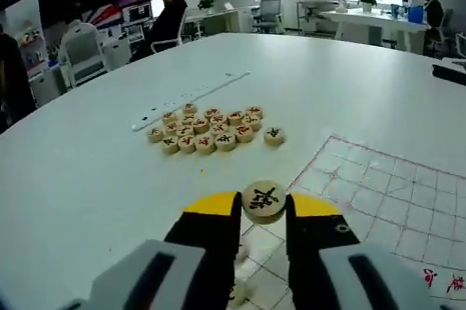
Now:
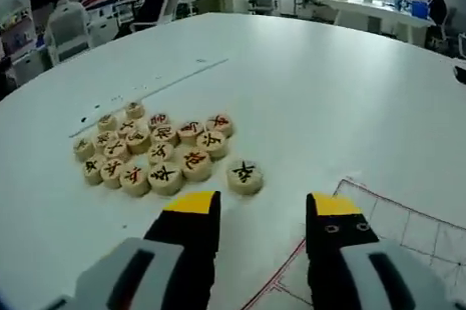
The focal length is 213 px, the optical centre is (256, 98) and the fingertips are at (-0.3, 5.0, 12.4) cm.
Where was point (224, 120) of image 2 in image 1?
[259, 109]
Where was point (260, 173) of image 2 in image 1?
[288, 144]
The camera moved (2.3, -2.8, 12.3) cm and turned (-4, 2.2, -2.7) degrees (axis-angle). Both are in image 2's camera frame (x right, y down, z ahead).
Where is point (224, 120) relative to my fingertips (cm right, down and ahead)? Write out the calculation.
Same point in image 1: (259, 109)
Lens distortion: small
Corrected for the turn = (259, 109) rotated by (4, -2.2, 2.7) degrees = (251, 94)
Parallax in x = 251 - 224 = 27 px
Pixels from centre = 251 - 256 = -5 px
Depth = (focal length * move right - pixels from centre * move ahead) / parallax = (213 * 2.3 - (-5) * 12.3) / 27 = (489.9 - (-61.5)) / 27 = 551.4 / 27 = 20.4 cm
Right of the camera = (x - centre x) * depth / focal length = (224 - 256) * 20.4 / 213 = -3.1 cm
Down from the camera = (y - centre y) * depth / focal length = (120 - 98) * 20.4 / 213 = 2.1 cm
Offset = (right, down, depth) - fingertips = (-3.1, 2.1, 20.4) - (-0.3, 5.0, 12.4) = (-2.8, -2.9, 8.0) cm
Between the fingers? no
